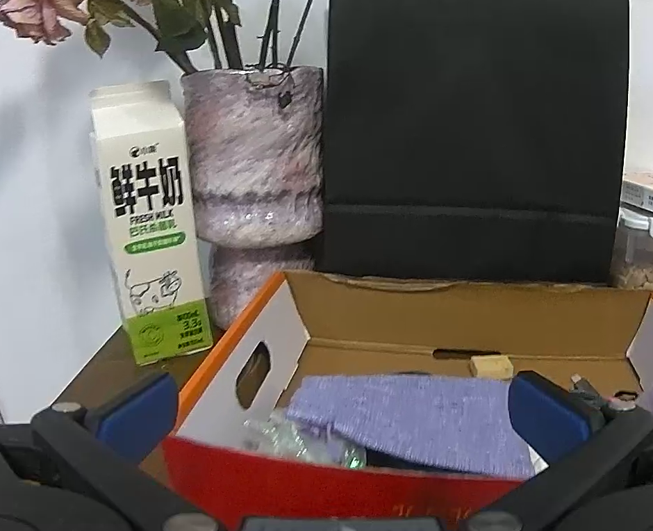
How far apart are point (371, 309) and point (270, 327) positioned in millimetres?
92

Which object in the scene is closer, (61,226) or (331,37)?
(331,37)

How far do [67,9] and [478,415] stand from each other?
0.379 m

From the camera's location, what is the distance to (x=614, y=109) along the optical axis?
1.173ft

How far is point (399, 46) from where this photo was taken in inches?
14.91

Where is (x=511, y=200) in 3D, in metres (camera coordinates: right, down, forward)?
(0.152, -0.053, 0.405)

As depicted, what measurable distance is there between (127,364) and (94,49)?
0.264 metres

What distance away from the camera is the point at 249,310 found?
362 millimetres

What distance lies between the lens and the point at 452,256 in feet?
1.388

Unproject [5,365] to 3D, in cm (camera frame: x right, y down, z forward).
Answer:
(-49.1, 15.6, 67.5)

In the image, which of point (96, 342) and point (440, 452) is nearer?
point (440, 452)

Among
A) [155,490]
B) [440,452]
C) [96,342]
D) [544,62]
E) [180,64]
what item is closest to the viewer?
[155,490]

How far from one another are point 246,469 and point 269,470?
1.1 cm

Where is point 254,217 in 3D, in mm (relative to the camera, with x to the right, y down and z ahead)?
(-58, -39, 415)

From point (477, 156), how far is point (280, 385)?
0.776 ft

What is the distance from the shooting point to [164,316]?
0.422 metres

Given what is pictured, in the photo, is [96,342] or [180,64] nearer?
[180,64]

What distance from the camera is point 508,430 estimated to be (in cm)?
28.4

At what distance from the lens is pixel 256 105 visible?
0.387 metres

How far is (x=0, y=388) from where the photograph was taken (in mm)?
695

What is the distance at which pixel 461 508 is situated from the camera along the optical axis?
212mm

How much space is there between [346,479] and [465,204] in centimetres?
26.5

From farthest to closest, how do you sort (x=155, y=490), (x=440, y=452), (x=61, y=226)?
1. (x=61, y=226)
2. (x=440, y=452)
3. (x=155, y=490)
